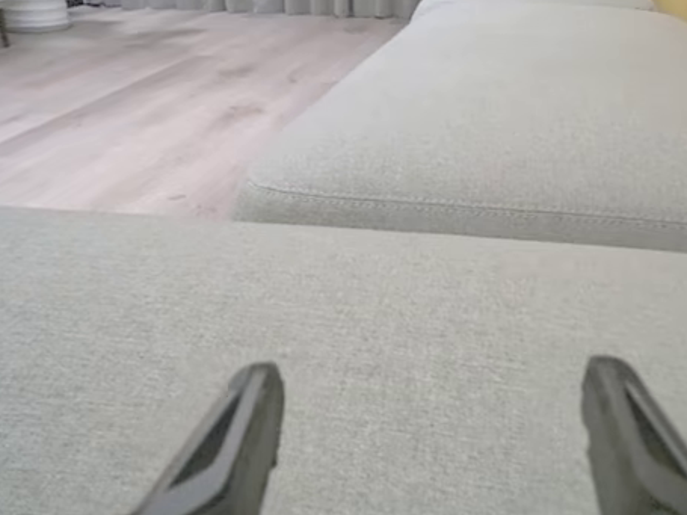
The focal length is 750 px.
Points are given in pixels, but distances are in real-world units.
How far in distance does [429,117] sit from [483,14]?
2.067 ft

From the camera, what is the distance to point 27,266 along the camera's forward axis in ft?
1.329

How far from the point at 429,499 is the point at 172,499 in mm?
163

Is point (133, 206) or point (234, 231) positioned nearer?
point (234, 231)

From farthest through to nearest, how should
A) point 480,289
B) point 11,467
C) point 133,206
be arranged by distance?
point 133,206, point 480,289, point 11,467

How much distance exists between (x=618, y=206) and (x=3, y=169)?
4.996 feet

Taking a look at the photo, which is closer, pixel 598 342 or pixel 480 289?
pixel 598 342

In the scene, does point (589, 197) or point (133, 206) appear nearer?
point (589, 197)

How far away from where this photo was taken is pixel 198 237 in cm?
44.9

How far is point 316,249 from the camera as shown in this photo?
422mm

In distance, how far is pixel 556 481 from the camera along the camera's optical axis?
23.4 cm

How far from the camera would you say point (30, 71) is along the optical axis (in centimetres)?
263.5

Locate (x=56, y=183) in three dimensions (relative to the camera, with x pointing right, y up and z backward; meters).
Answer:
(-0.598, 0.151, -1.655)

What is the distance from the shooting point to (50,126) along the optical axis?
6.680ft

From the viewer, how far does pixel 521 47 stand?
3.258 feet

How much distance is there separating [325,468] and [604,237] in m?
0.406

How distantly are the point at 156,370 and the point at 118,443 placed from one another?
4.3 cm

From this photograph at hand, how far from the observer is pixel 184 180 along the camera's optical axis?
1.662 meters

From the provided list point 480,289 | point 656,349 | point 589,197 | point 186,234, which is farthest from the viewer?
point 589,197

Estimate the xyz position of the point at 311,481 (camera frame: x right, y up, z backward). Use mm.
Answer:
(-10, -73, -240)

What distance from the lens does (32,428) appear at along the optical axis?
0.897 ft

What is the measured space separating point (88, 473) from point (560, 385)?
0.173m

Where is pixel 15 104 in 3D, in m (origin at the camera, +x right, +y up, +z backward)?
(-0.913, 0.422, -2.236)
